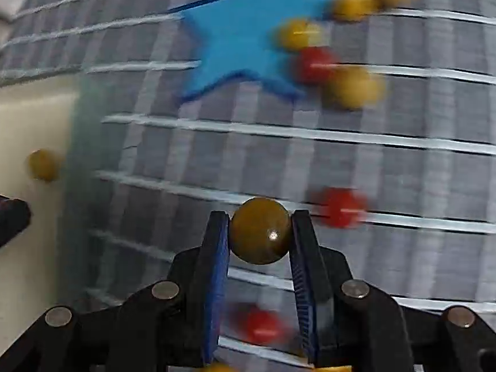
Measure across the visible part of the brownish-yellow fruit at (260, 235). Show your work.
True size ≈ 2.2 cm
Opposite edges: (260, 197), (260, 264)
Size in pixels = 264 − 197 = 67 px
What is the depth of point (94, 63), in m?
0.282
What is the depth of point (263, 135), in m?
0.212
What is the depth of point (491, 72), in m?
0.177
